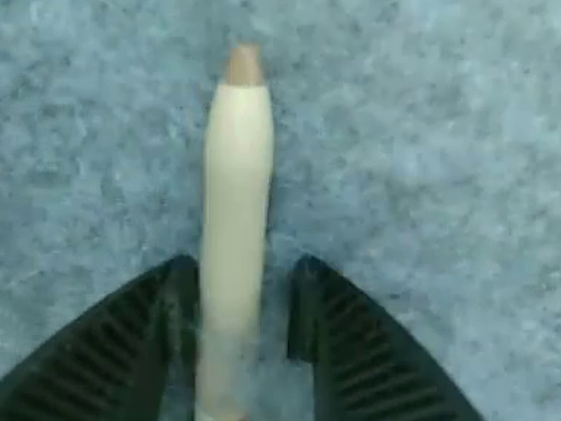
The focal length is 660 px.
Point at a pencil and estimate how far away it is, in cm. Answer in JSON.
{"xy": [240, 170], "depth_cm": 9.9}
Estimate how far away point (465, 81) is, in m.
0.104
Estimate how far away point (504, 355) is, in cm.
12.6
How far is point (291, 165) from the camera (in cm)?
11.1
